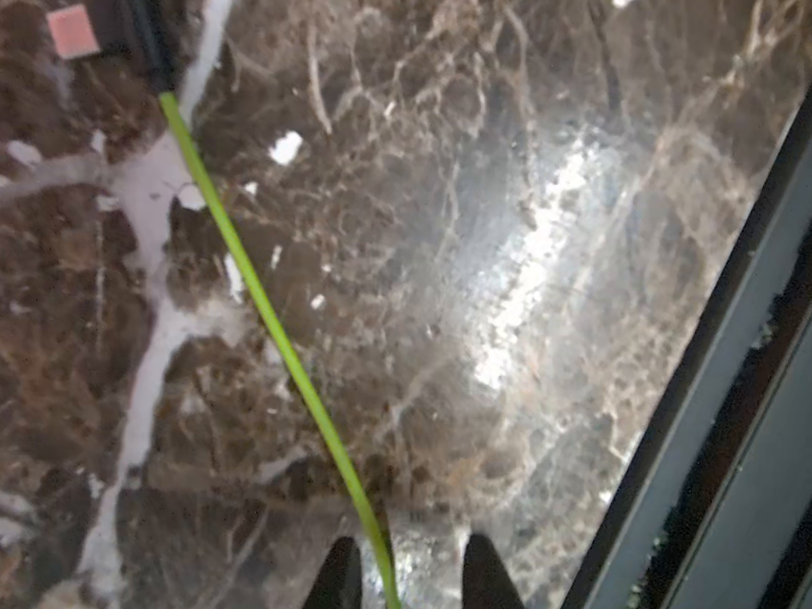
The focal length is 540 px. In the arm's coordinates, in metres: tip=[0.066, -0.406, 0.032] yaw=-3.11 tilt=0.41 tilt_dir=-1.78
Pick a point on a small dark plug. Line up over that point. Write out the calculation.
Small dark plug: pixel (119, 24)
Going straight down, the gripper lands at: (400, 506)
Gap right in the image ≈ -0.050 m
Gap up in the image ≈ 0.091 m
Image right, in the arm's axes = (cos(yaw), sin(yaw)) = (cos(-3.11), sin(-3.11)) = (-1.000, -0.032)
Image up, in the arm's axes = (-sin(yaw), cos(yaw)) = (0.032, -1.000)
Move = gap right × image right + gap up × image up = -0.050 × (-1.000, -0.032) + 0.091 × (0.032, -1.000) = (0.053, -0.089) m
New position = tip + move = (0.066, -0.406) + (0.053, -0.089) = (0.119, -0.495) m
Distance to move = √(0.053² + (-0.089)²) = 0.104 m
Lined up to begin with (within 0.02 m)? 0.104 ≥ 0.02, so no
